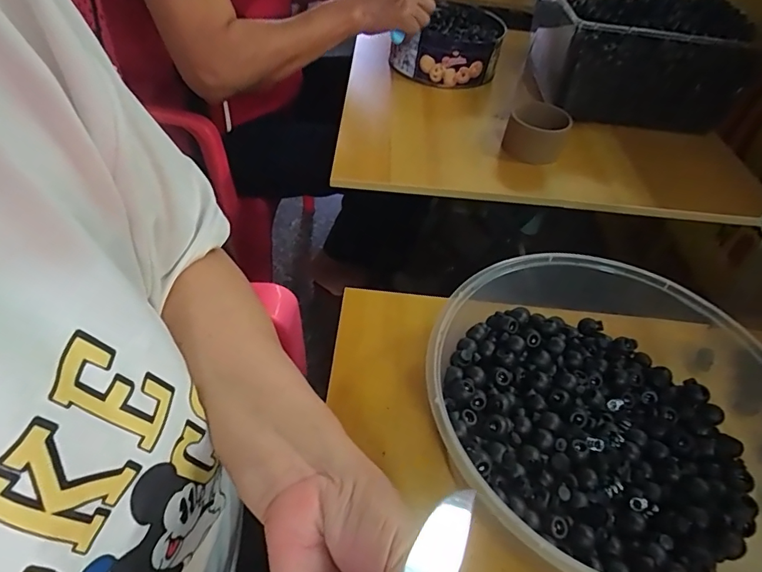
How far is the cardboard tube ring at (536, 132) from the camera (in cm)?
65.7
